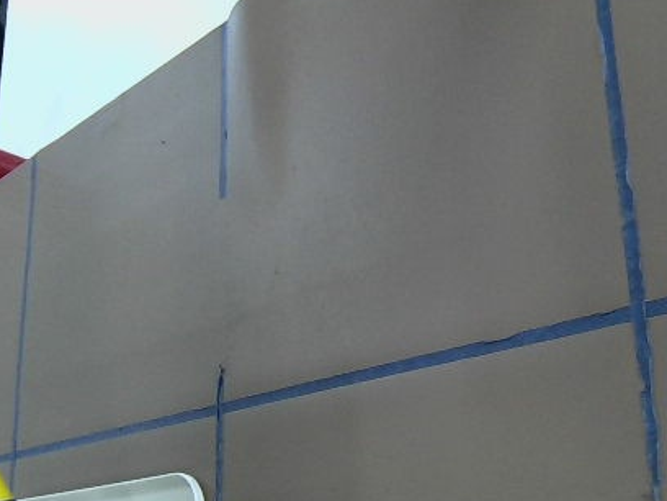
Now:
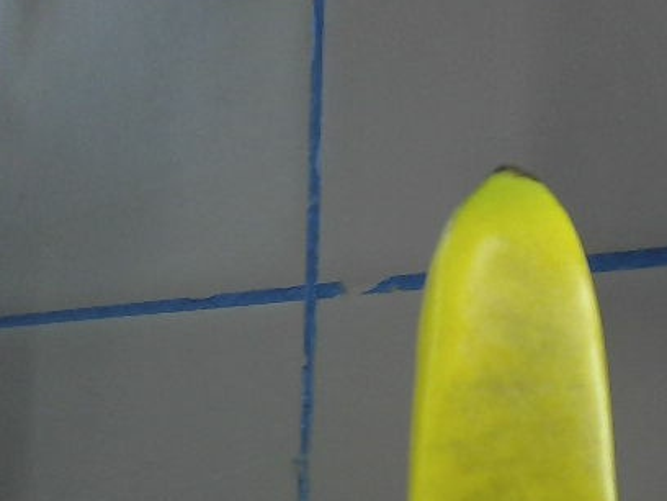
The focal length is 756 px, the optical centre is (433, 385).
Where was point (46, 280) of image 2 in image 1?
[312, 349]
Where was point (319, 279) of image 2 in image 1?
[648, 296]
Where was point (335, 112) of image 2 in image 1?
[641, 125]
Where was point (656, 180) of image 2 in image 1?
out of view
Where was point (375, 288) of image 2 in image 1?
out of view
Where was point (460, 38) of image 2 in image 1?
out of view
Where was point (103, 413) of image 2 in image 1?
[394, 473]
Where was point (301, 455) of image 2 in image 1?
[654, 489]
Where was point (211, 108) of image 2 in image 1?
[486, 150]
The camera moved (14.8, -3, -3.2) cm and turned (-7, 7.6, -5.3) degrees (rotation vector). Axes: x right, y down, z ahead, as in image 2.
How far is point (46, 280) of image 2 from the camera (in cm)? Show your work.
Match in image 1: (312, 349)
Lens distortion: small
Corrected for the turn = (312, 349) rotated by (7, -7.6, 5.3) degrees = (212, 236)
Shift in x = 212 - 46 = 166 px
Pixels from centre = 212 - 433 = -221 px
Depth = (focal length * move right - pixels from centre * move ahead) / shift = (756 * 14.8 - (-221) * (-3.2)) / 166 = (11188.8 - 707.2) / 166 = 10481.6 / 166 = 63.1 cm
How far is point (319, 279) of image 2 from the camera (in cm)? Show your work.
Match in image 1: (648, 296)
Lens distortion: small
Corrected for the turn = (648, 296) rotated by (7, -7.6, 5.3) degrees = (558, 220)
Shift in x = 558 - 319 = 239 px
Pixels from centre = 558 - 433 = 125 px
Depth = (focal length * move right - pixels from centre * move ahead) / shift = (756 * 14.8 - 125 * (-3.2)) / 239 = (11188.8 - (-400)) / 239 = 11588.8 / 239 = 48.5 cm
